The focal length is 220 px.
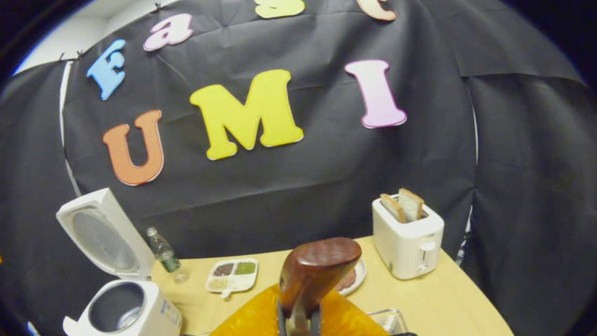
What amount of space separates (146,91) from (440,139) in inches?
46.85

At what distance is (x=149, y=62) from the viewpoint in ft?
2.031

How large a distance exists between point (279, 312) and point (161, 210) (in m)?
0.851

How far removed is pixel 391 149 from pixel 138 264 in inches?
34.23

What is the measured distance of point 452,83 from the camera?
0.698 meters

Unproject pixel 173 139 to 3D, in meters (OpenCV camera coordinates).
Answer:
(-0.459, -0.137, 0.706)

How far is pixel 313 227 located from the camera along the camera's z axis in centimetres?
80.0

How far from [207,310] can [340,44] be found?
1081 millimetres

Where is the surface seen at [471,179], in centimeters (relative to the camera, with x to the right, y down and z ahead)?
(79.8, 1.7, 76.3)

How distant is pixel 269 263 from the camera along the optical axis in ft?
2.023

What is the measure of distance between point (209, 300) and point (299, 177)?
1.788ft

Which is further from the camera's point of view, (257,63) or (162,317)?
(257,63)

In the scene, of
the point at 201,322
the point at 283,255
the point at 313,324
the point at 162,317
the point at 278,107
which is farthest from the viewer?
the point at 278,107

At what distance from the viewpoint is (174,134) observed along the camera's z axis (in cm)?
70.3

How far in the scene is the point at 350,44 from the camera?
697 millimetres

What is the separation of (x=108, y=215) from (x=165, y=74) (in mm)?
664

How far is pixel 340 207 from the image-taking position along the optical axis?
79.1cm

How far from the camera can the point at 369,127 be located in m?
0.751

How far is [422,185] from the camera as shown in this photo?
2.557 ft

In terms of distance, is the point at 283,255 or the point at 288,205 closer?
the point at 283,255

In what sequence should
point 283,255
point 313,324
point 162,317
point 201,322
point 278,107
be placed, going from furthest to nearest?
point 278,107 → point 283,255 → point 201,322 → point 162,317 → point 313,324

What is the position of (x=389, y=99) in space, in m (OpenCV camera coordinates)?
(0.341, -0.304, 0.733)
